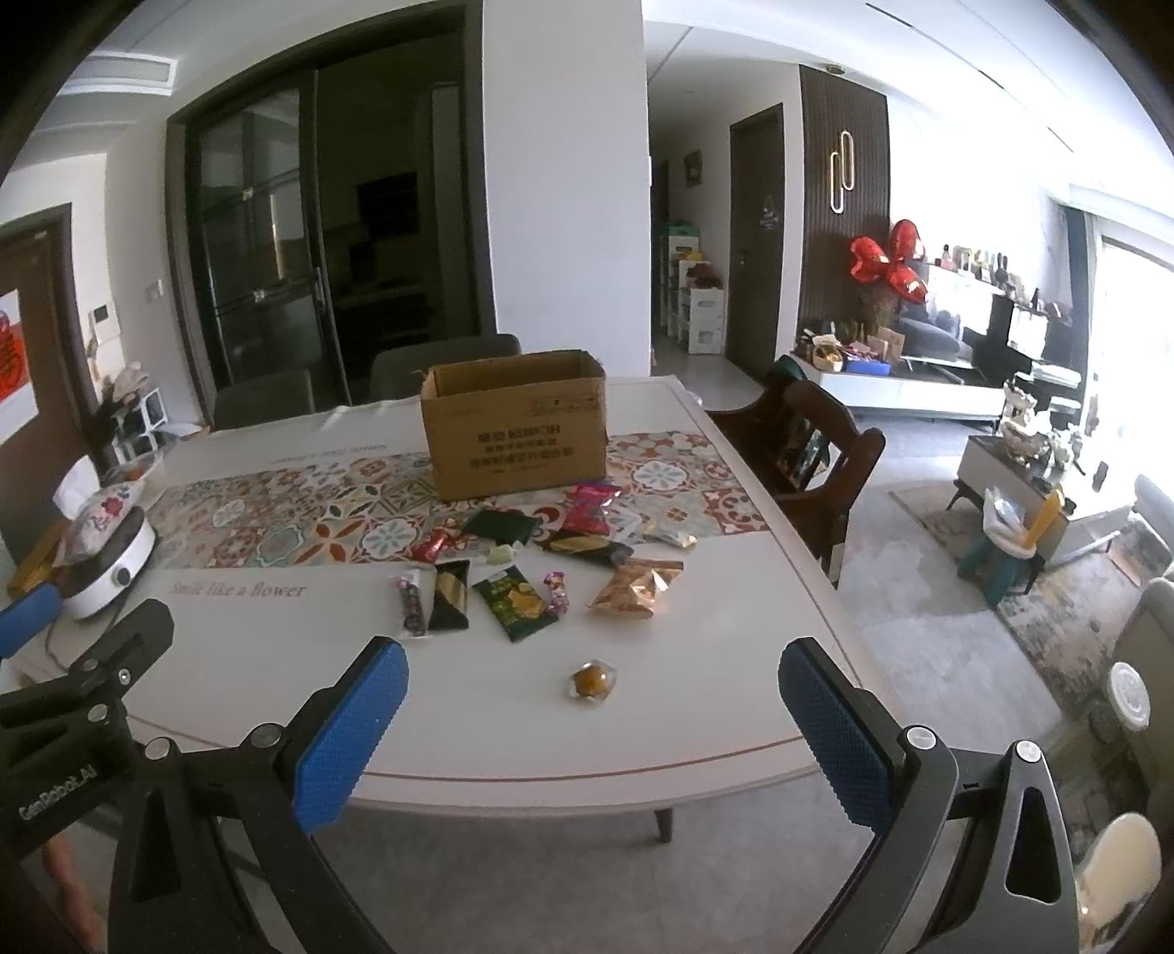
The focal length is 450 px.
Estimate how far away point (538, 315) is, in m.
1.584
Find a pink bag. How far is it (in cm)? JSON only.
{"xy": [587, 508], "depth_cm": 53.4}
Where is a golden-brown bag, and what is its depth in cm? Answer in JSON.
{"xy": [637, 585], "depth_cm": 40.7}
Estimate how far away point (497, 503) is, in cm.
58.1
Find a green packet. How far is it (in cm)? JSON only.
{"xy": [515, 602], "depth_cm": 42.3}
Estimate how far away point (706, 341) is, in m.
3.689
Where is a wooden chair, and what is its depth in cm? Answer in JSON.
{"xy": [814, 456], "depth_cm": 73.3}
